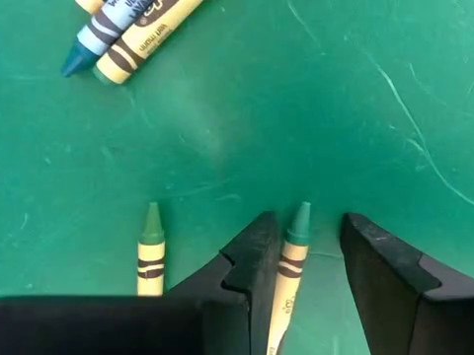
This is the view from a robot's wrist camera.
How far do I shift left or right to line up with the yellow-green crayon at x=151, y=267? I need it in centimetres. I'd say 5.0cm left.
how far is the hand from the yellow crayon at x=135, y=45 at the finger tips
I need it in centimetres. It's 7.6cm.
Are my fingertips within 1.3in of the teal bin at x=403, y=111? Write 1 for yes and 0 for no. 0
